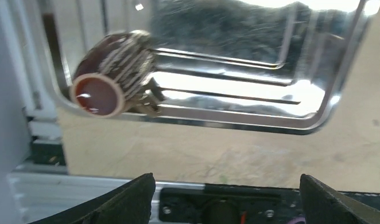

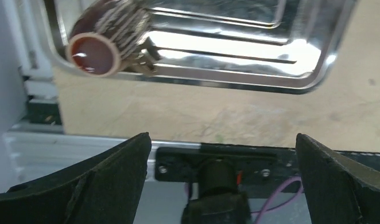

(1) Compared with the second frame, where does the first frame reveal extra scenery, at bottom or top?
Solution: Top.
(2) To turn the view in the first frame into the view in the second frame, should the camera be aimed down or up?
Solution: Down.
